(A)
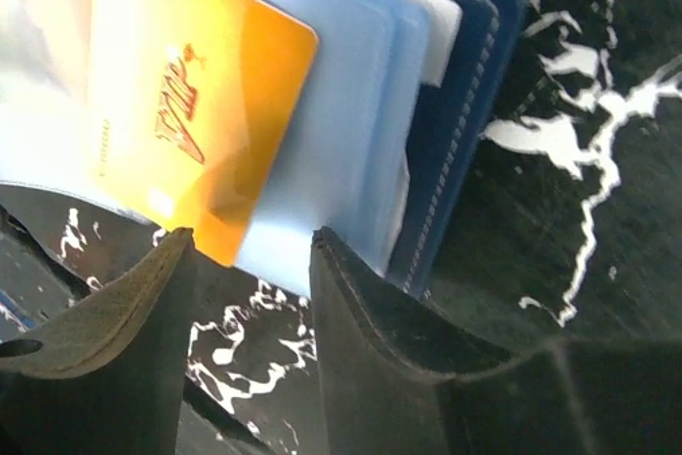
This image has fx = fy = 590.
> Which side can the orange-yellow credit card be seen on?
Left.
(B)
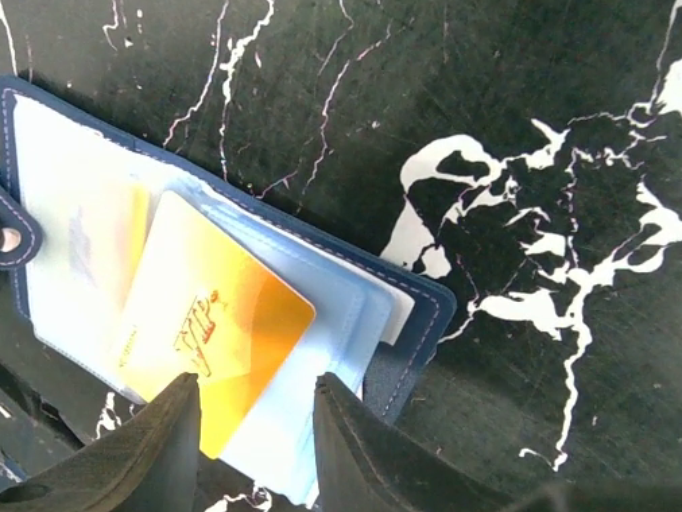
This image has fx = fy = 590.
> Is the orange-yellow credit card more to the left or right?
Left.
